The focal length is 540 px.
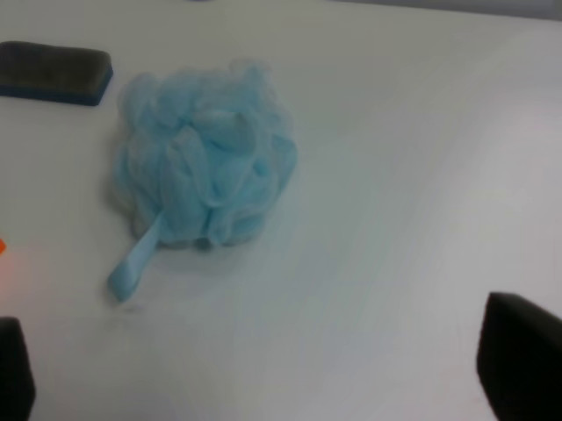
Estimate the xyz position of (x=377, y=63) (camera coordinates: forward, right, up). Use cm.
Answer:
(49.1, 8.2, 14.4)

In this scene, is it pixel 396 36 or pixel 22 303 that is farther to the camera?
pixel 396 36

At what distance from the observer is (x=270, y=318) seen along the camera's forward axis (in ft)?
1.14

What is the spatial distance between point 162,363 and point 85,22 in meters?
0.37

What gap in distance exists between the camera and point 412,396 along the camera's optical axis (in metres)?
0.32

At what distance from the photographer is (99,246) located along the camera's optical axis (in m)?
0.38

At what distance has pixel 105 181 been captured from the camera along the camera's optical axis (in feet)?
1.36

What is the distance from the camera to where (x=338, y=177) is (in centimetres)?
41.4

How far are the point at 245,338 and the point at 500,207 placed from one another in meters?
0.21

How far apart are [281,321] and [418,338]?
0.09m

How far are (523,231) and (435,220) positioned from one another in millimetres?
61

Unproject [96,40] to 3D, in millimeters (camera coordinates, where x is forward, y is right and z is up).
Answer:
(516, -181, 172)

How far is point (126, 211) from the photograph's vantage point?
15.61 inches

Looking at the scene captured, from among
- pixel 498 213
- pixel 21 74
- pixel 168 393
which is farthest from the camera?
pixel 21 74

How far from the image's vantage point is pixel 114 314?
349 mm

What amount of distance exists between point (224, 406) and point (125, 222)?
15.4cm

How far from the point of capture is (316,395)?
0.32 metres

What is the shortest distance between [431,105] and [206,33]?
225 mm

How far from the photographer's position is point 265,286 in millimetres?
360

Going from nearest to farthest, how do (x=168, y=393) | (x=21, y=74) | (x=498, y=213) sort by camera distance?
(x=168, y=393) → (x=498, y=213) → (x=21, y=74)

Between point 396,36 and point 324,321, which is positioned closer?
point 324,321

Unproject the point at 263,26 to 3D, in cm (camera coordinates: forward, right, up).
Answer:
(52.6, -2.2, 19.0)

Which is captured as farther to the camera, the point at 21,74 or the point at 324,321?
the point at 21,74
